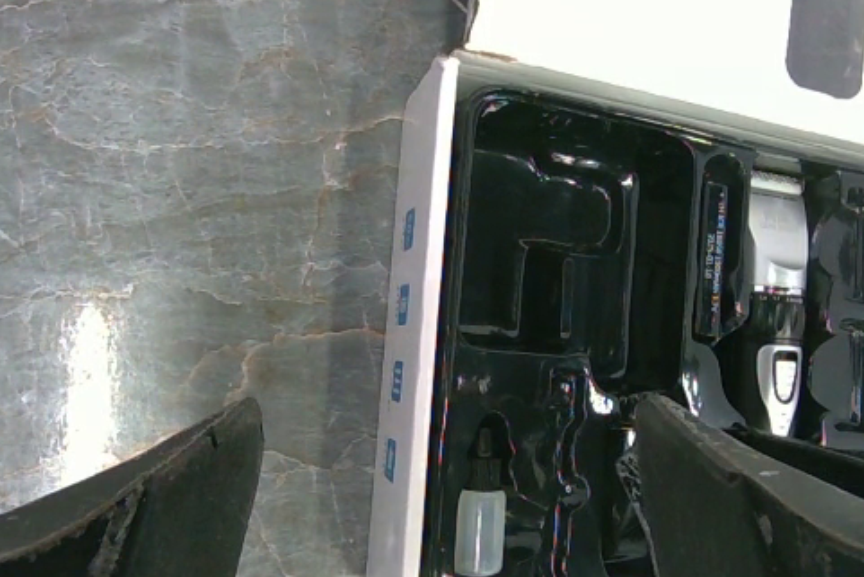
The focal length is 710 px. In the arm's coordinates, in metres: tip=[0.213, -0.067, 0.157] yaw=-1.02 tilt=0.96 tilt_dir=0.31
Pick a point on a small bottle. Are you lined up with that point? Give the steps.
Small bottle: at (478, 549)
Spot straight below the gripper: (332, 387)
Error right in the image ≈ 0.044 m
Error up in the image ≈ -0.058 m
Image right, in the arm's axes = (cos(yaw), sin(yaw)) = (cos(-1.02), sin(-1.02)) = (0.523, -0.852)
Image up, in the arm's axes = (-sin(yaw), cos(yaw)) = (0.852, 0.523)
Move = error right × image right + error up × image up = 0.044 × (0.523, -0.852) + (-0.058) × (0.852, 0.523) = (-0.026, -0.068) m
Goal = tip + move = (0.213, -0.067) + (-0.026, -0.068) = (0.187, -0.135) m
Length of the move = √((-0.026)² + (-0.068)²) = 0.073 m
Lined up (within 0.02 m)? 0.073 ≥ 0.02, so no
